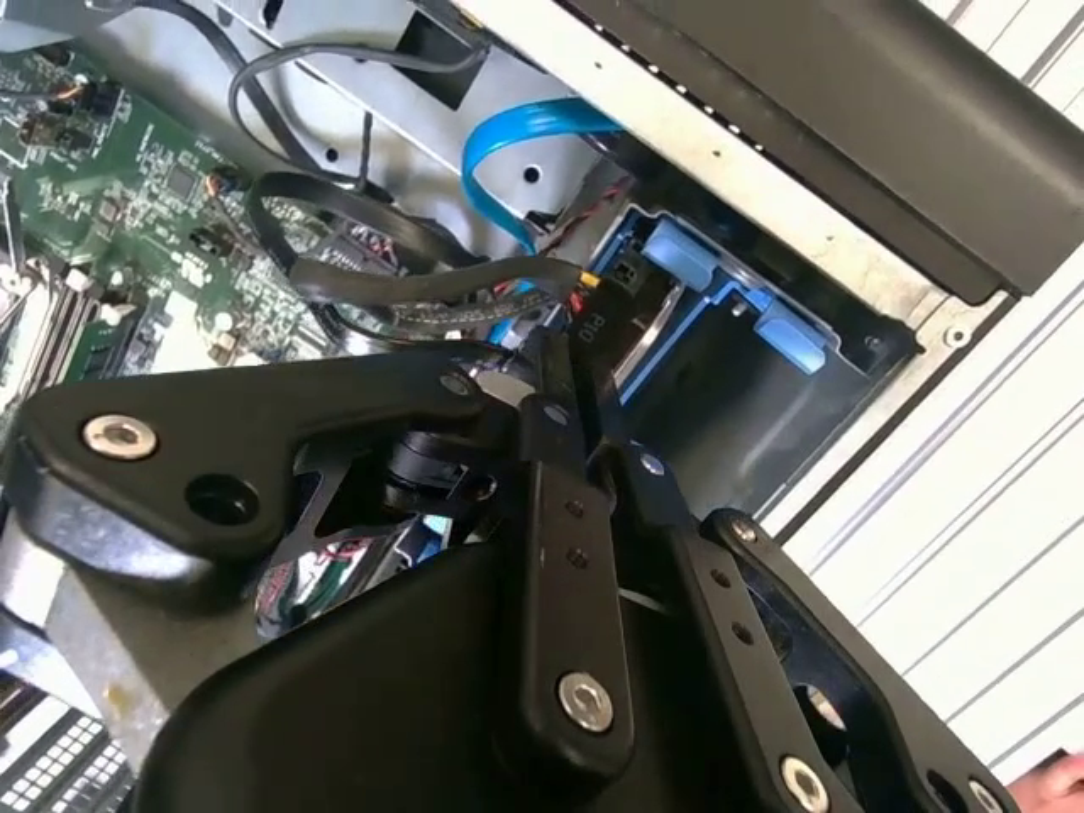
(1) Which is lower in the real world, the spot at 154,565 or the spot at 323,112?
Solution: spot at 323,112
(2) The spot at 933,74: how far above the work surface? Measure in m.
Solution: 0.160
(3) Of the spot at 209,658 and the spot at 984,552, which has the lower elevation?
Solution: spot at 984,552
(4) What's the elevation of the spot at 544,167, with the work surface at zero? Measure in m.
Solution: 0.092
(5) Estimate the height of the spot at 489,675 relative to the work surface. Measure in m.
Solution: 0.247
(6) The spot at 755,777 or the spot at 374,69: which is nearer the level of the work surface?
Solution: spot at 374,69
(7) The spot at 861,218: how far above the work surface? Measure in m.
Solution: 0.163
